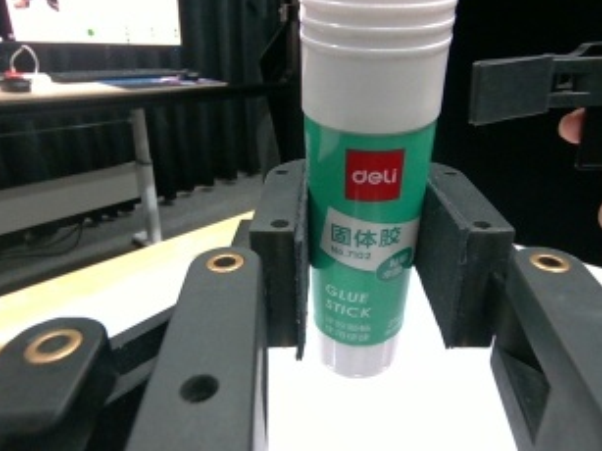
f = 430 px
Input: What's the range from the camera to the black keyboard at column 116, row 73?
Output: ~146.4 cm
